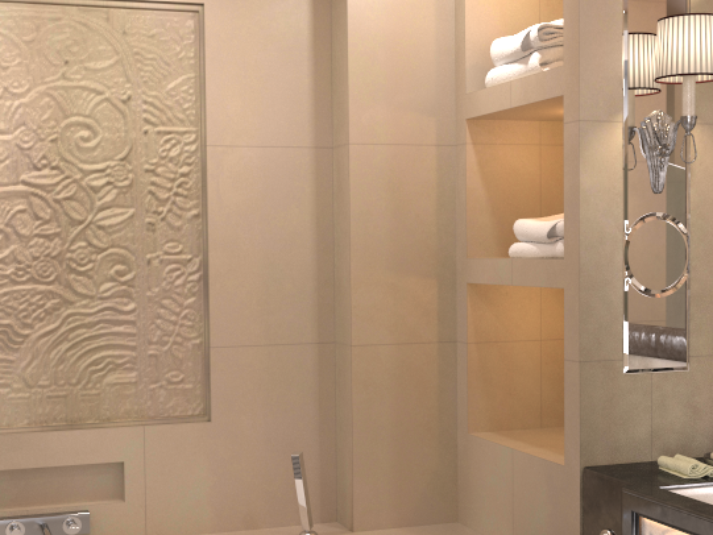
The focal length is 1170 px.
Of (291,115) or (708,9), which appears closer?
(708,9)

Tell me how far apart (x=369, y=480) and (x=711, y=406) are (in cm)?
109

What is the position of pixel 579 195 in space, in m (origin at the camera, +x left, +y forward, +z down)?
(-0.59, 3.13, -0.19)

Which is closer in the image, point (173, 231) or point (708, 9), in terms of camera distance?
point (708, 9)

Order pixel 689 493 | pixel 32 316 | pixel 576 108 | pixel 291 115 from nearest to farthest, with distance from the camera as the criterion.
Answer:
pixel 689 493 → pixel 576 108 → pixel 32 316 → pixel 291 115

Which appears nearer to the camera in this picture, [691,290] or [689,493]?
[689,493]

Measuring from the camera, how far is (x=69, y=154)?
11.7 feet

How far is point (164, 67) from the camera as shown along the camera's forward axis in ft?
12.1

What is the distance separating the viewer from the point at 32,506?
11.7 feet

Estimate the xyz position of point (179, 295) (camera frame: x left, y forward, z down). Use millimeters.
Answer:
(562, 3700, 90)

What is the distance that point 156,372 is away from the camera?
3677 mm

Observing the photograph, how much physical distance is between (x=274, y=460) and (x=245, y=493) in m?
0.14

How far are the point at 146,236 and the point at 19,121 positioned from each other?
0.52 m

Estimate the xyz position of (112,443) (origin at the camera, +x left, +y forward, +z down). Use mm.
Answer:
(760, 3605, 548)

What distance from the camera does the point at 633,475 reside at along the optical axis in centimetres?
302

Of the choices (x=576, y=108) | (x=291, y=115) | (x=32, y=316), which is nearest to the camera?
(x=576, y=108)

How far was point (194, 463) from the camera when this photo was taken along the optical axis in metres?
3.70

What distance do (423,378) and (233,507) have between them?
0.74 m

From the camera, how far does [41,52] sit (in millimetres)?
3542

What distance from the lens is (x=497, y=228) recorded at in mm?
3807

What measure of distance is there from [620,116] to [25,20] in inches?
69.9

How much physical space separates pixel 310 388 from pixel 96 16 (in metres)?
1.36

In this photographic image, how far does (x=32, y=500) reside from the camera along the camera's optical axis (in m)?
3.56
